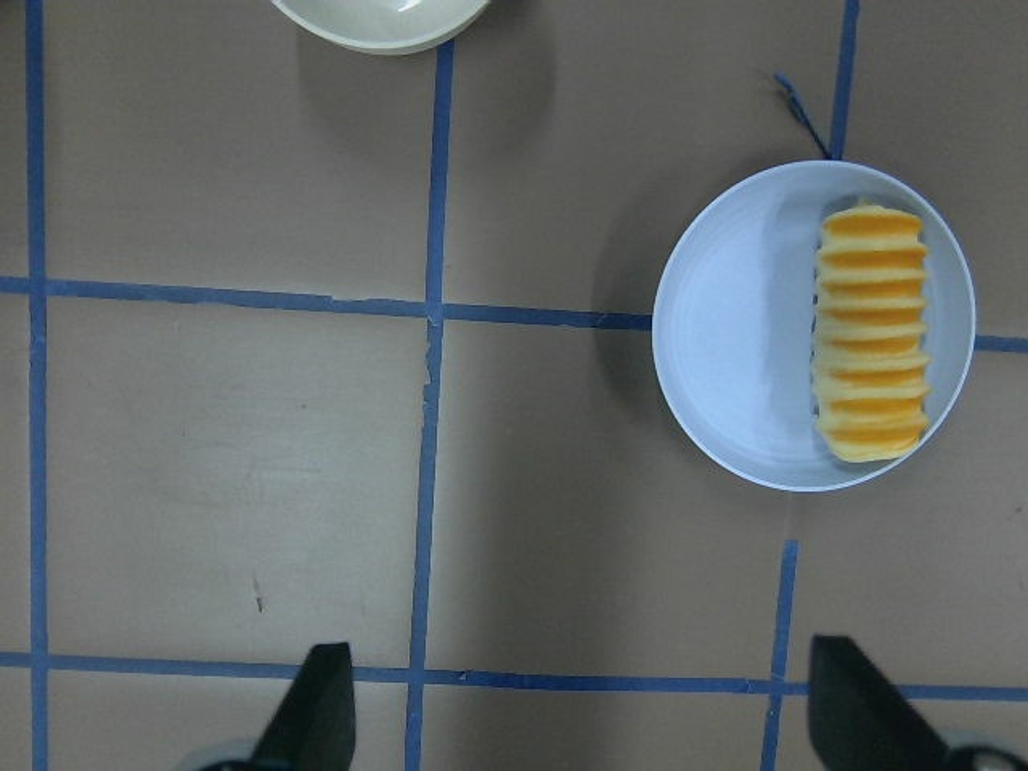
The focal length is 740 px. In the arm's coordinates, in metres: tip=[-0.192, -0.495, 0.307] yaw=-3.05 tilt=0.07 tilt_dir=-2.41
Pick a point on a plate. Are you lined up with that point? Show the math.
Plate: at (733, 309)
Where the gripper would land: (514, 443)
Offset right in the image: about 0.141 m
Offset up in the image: about 0.082 m
Image right, in the arm's axes = (cos(yaw), sin(yaw)) = (cos(-3.05), sin(-3.05)) = (-0.996, -0.091)
Image up, in the arm's axes = (-sin(yaw), cos(yaw)) = (0.091, -0.996)
Move = offset right * image right + offset up * image up = 0.141 * (-0.996, -0.091) + 0.082 * (0.091, -0.996) = (-0.133, -0.095) m
Target = tip + move = (-0.192, -0.495) + (-0.133, -0.095) = (-0.325, -0.590) m
Length of the move = sqrt((-0.133)^2 + (-0.095)^2) = 0.163 m
Lined up (within 0.02 m)? 0.163 >= 0.02, so no
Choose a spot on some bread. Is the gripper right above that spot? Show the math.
Bread: at (869, 365)
Where the gripper would land: (514, 443)
Offset right in the image: about 0.209 m
Offset up in the image: about 0.047 m
Image right, in the arm's axes = (cos(yaw), sin(yaw)) = (cos(-3.05), sin(-3.05)) = (-0.996, -0.091)
Image up, in the arm's axes = (-sin(yaw), cos(yaw)) = (0.091, -0.996)
Move = offset right * image right + offset up * image up = 0.209 * (-0.996, -0.091) + 0.047 * (0.091, -0.996) = (-0.204, -0.066) m
Target = tip + move = (-0.192, -0.495) + (-0.204, -0.066) = (-0.396, -0.561) m
Length of the move = sqrt((-0.204)^2 + (-0.066)^2) = 0.214 m
Lined up (within 0.02 m)? 0.214 >= 0.02, so no
